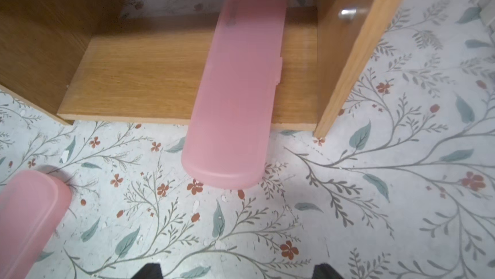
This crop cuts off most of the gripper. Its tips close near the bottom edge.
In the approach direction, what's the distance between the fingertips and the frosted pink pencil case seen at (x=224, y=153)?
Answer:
About 9.0 centimetres, forward only.
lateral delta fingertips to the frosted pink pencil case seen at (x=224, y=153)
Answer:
Roughly 1.1 centimetres to the left for the frosted pink pencil case seen at (x=224, y=153).
